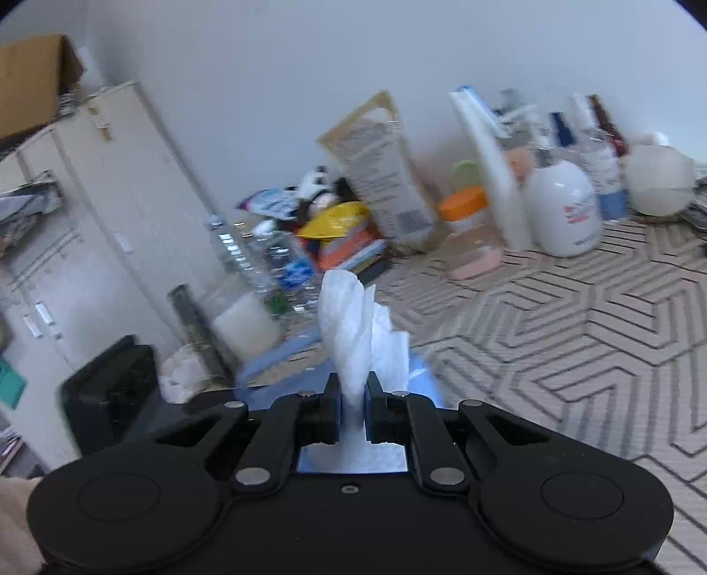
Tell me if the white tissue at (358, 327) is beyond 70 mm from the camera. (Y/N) Y
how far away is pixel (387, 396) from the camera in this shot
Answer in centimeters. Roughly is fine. About 11 cm.
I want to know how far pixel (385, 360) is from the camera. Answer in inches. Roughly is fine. That's 6 in.
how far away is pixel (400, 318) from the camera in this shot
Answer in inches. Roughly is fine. 14 in, roughly.
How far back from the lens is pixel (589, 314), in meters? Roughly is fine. 0.19 m or so.
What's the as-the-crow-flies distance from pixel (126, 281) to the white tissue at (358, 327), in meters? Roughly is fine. Straight line: 1.05 m.
